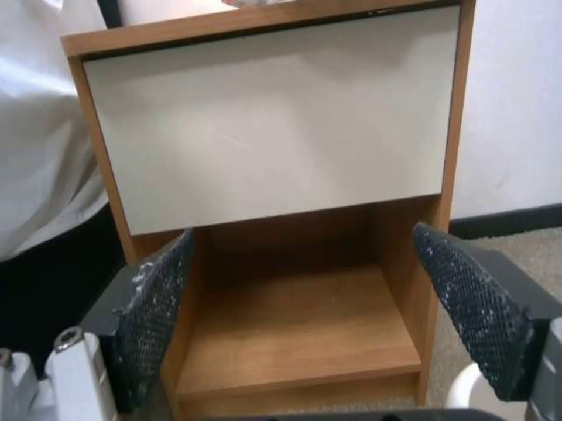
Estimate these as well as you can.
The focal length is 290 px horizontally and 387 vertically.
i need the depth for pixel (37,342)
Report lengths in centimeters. Looks like 33.1cm.
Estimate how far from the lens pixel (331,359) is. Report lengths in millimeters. Looks like 449mm.
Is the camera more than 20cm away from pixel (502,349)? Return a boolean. false
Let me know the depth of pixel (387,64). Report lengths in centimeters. That's 28.4cm.
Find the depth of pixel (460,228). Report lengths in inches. It's about 28.3in away.
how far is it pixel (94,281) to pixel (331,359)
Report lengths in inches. Around 14.6in.
